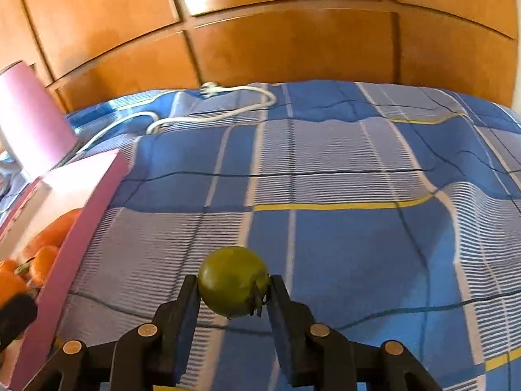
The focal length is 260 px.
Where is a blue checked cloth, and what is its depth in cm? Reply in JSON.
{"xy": [413, 213], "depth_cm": 17.2}
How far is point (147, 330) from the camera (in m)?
0.075
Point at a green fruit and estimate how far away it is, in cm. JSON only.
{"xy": [234, 278], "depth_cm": 10.6}
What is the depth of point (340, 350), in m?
0.064
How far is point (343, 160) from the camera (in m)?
0.240
